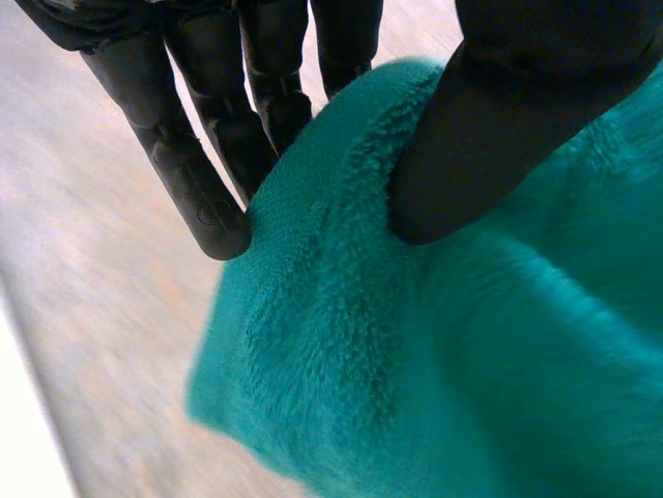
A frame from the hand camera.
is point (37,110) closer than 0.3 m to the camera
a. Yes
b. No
b
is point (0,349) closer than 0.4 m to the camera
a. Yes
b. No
b
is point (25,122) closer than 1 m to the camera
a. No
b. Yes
b
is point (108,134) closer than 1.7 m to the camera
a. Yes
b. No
a
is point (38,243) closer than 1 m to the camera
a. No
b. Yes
b
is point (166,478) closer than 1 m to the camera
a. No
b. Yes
b
